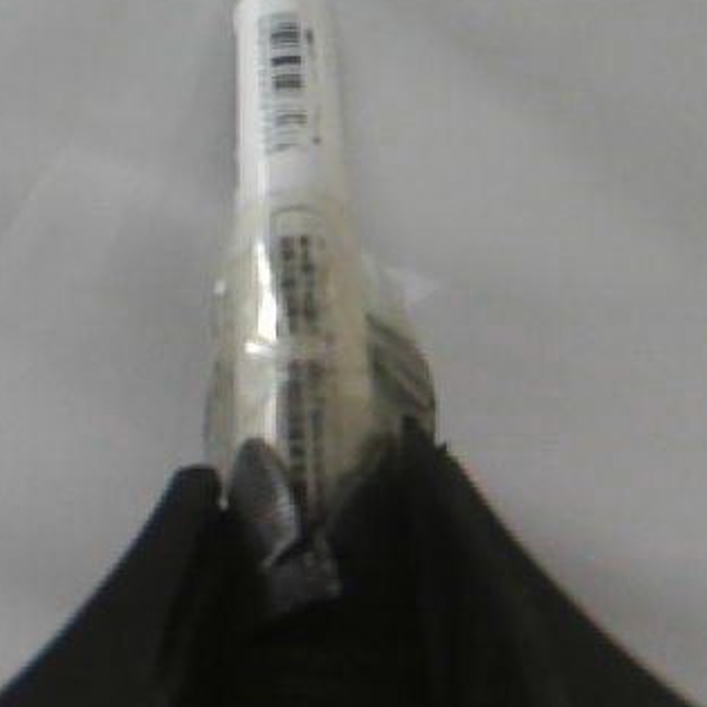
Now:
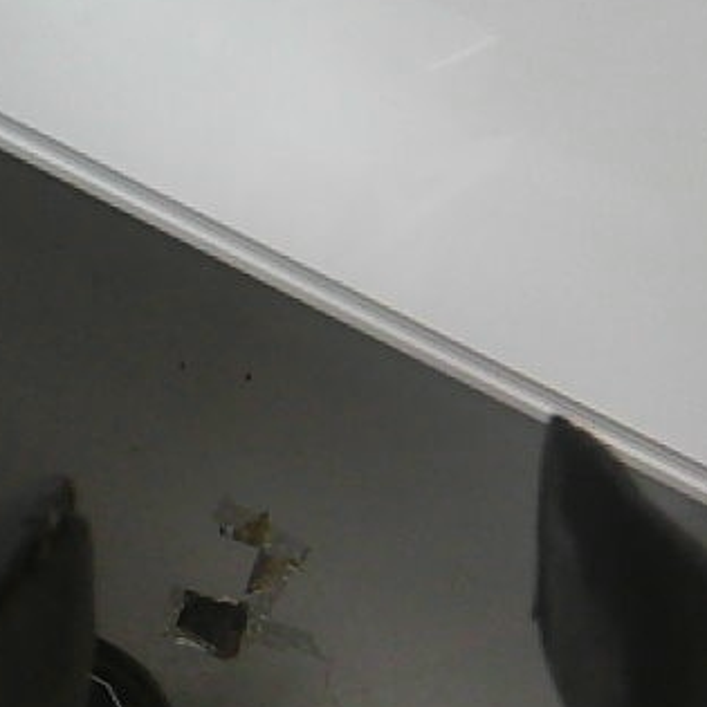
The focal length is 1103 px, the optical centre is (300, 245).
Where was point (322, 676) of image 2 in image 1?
out of view
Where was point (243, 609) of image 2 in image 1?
out of view
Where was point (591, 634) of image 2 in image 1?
on the gripper
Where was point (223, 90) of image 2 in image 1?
hidden
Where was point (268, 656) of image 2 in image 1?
out of view
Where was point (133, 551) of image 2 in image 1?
out of view
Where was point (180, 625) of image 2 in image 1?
out of view
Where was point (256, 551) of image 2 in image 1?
out of view
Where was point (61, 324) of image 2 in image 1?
out of view
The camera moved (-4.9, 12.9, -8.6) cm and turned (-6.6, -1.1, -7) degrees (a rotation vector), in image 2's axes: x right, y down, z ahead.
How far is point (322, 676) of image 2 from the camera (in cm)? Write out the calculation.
Same point in image 1: out of view, so can't triangulate
Depth ≈ 102.5 cm
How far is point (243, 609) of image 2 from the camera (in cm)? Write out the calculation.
Same point in image 1: out of view, so can't triangulate
Depth ≈ 104.1 cm
